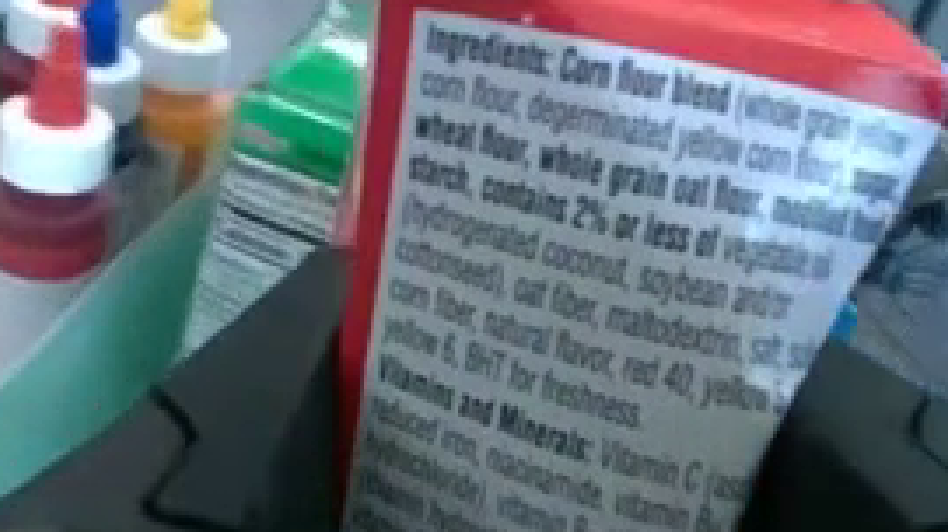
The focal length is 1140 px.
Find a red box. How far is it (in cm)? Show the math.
Pixel: (655, 117)
Opposite edges: (359, 266), (837, 305)
Size in the image = √((837 - 359)² + (305 - 266)²) = 480 px
Real size ≈ 3.1 cm
Distance = focal length · real size / size in the image = 1140 · 3.1 / 480 = 7.4 cm
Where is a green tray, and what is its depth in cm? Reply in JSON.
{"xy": [85, 376], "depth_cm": 27.4}
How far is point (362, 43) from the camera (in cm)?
29.3
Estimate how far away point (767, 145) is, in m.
0.069
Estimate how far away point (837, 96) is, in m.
0.068
